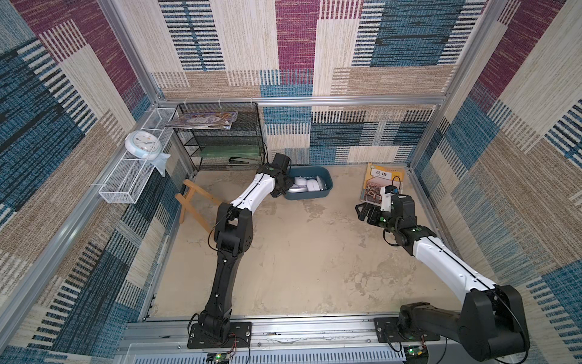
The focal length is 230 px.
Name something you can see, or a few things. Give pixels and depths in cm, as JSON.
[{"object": "white wire basket", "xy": [146, 143], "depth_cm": 76.7}, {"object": "black wire mesh shelf", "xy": [240, 147], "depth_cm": 113.8}, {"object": "magazine on shelf top", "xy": [202, 118], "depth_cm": 91.8}, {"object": "white round clock", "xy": [144, 144], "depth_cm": 76.2}]
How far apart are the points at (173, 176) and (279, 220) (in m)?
0.54
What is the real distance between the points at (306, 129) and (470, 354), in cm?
93.0
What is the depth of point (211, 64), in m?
0.84
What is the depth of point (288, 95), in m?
0.95
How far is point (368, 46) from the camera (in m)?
0.81
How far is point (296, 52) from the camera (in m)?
0.82
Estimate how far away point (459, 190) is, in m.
0.93
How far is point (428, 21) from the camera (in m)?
0.76
